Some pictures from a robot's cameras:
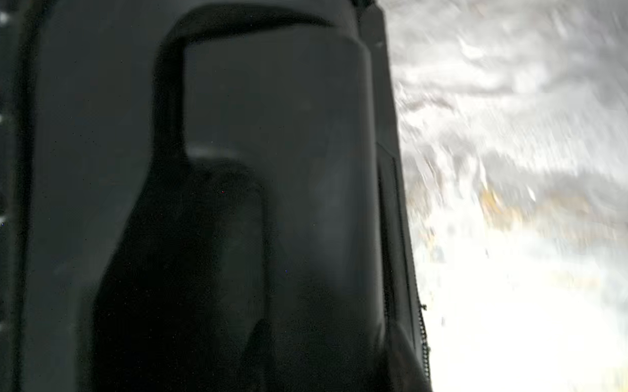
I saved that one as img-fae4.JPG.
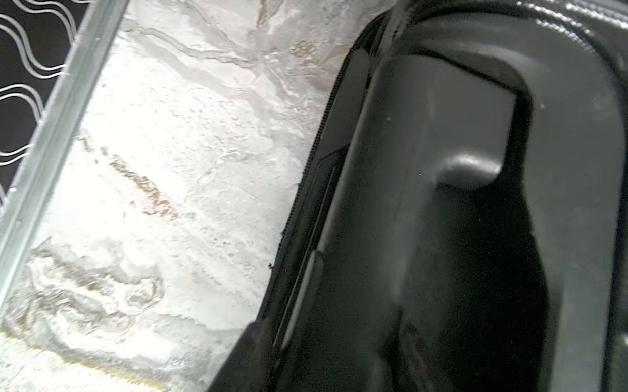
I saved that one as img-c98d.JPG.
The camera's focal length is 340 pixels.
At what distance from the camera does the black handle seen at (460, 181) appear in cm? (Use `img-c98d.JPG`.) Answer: 8.7
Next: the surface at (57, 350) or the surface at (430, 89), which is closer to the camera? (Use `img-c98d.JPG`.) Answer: surface at (430, 89)
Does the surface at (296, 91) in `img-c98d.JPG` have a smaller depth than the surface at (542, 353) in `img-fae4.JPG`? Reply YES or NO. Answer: NO
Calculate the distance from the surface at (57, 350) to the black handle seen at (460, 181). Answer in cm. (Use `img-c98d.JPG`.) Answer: 30.4
